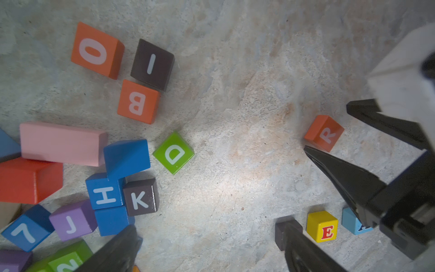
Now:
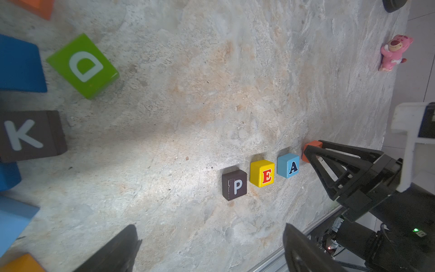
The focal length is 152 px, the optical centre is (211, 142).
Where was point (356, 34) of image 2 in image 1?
out of view
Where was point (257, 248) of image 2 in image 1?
out of view
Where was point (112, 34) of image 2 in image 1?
[190, 121]
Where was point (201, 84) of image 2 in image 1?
[259, 146]
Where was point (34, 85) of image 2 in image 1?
[144, 166]
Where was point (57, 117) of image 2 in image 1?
[155, 183]
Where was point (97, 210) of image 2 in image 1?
[175, 243]
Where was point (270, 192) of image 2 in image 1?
[331, 243]
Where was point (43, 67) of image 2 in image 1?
[149, 152]
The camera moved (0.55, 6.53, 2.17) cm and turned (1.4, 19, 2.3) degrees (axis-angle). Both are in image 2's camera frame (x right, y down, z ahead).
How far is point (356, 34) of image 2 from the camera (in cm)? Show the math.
In image 1: out of view, so can't triangulate
Depth by eye ≈ 28.5 cm
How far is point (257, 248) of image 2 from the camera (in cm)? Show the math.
In image 1: out of view, so can't triangulate
Depth by eye ≈ 26.3 cm
